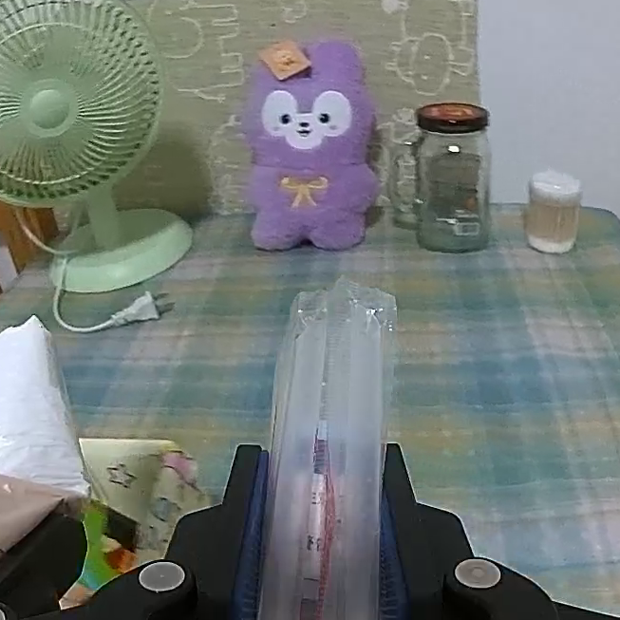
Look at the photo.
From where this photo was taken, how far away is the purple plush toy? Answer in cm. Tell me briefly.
About 56.4cm.
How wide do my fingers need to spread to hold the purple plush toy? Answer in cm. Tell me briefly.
About 11.8cm.
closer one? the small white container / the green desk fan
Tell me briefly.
the green desk fan
